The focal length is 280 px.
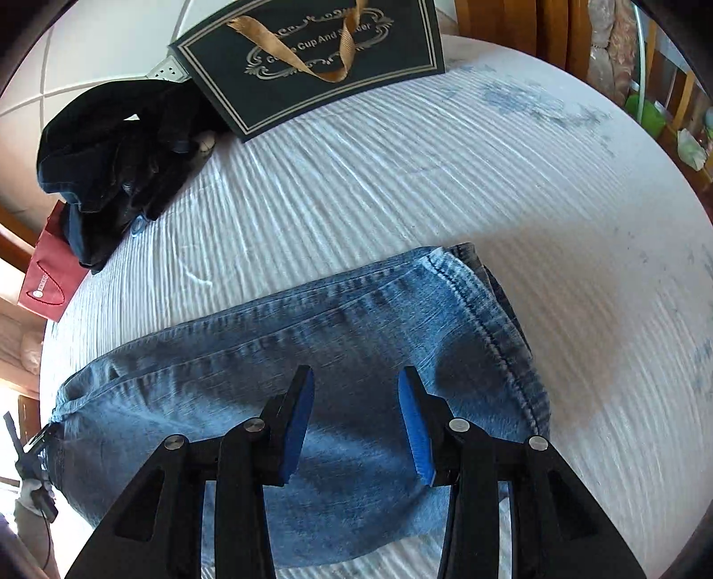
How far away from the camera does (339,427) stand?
12.7 cm

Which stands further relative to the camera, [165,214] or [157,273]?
[165,214]

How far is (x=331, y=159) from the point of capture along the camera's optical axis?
0.700 feet

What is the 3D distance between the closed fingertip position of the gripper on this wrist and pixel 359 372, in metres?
0.008

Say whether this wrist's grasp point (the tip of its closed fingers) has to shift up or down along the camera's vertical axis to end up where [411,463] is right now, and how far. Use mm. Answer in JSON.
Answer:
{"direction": "down", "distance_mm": 40}

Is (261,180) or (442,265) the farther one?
(261,180)

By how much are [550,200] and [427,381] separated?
0.474 feet

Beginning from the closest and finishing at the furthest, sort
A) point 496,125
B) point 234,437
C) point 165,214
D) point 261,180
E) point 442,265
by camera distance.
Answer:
point 234,437, point 442,265, point 496,125, point 261,180, point 165,214

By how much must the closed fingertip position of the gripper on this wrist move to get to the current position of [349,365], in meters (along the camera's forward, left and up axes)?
(0.011, 0.003, 0.004)

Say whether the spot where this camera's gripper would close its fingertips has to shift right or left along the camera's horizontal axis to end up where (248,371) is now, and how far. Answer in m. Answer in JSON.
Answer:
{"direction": "left", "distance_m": 0.064}

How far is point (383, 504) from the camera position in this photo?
0.11 meters

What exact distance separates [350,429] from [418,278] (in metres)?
0.09

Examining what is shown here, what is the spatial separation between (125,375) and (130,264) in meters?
0.18

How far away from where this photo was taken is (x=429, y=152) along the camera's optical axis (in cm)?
18.5

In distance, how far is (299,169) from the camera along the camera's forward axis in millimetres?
221

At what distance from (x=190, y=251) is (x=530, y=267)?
0.905 feet

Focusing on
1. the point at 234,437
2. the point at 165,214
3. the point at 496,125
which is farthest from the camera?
the point at 165,214

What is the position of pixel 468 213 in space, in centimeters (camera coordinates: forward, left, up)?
(15.7, -7.2, 5.6)

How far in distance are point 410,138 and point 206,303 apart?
0.21m

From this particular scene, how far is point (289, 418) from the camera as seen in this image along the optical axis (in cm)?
8.3

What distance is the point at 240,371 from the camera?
6.06 inches

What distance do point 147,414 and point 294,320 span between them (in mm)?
149

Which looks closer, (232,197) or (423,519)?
(423,519)

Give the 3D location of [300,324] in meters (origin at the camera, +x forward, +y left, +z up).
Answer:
(0.159, 0.031, -0.013)

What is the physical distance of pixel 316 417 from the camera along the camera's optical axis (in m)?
0.13

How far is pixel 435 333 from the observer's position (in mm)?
133

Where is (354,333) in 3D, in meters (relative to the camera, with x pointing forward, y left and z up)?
(0.147, -0.001, -0.017)
